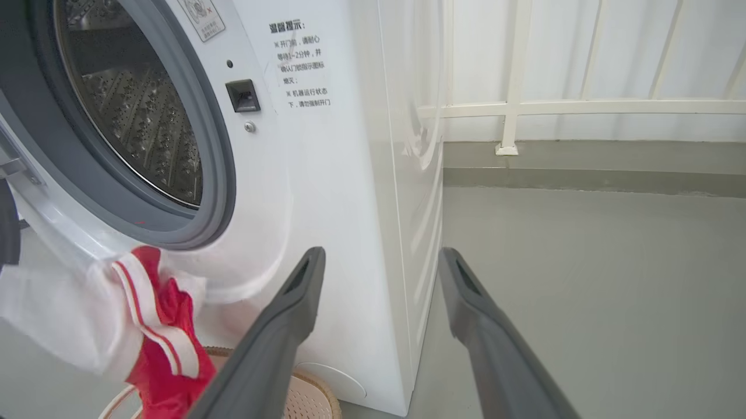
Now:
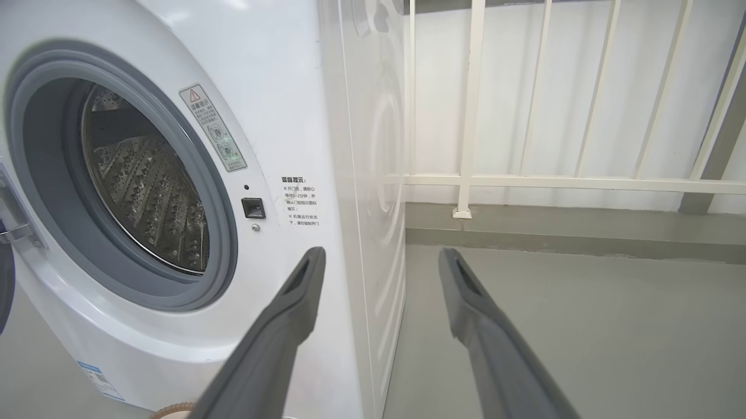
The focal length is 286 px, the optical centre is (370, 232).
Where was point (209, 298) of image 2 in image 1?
[214, 230]
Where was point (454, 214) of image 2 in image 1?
[498, 151]
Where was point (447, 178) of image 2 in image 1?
[491, 107]
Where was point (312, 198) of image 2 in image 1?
[317, 56]
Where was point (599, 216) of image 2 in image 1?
[673, 148]
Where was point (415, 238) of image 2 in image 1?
[452, 179]
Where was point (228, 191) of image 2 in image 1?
[208, 74]
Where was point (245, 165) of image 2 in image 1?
[223, 27]
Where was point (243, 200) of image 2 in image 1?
[229, 85]
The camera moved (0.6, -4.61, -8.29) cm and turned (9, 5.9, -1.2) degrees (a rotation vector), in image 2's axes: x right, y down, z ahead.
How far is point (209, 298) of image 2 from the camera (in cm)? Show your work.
In image 1: (214, 230)
Lens distortion: small
Corrected for the turn = (214, 230) rotated by (-9, -5.9, 1.2) degrees = (171, 273)
Parallax in x = 171 - 209 = -38 px
Pixels from centre = 171 - 370 = -199 px
Depth = (focal length * move right - pixels from centre * move ahead) / parallax = (286 * 0.6 - (-199) * (-8.29)) / (-38) = (171.6 - 1649.71) / (-38) = -1478.11 / (-38) = 38.9 cm
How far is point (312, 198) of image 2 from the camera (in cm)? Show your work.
In image 1: (317, 56)
Lens distortion: small
Corrected for the turn = (317, 56) rotated by (-9, -5.9, 1.2) degrees = (294, 108)
Parallax in y = 108 - 198 = -90 px
Pixels from centre = 108 - 232 = -124 px
Depth = (focal length * move down - pixels from centre * move ahead) / parallax = (286 * (-4.61) - (-124) * (-8.29)) / (-90) = (-1318.46 - 1027.96) / (-90) = -2346.42 / (-90) = 26.1 cm
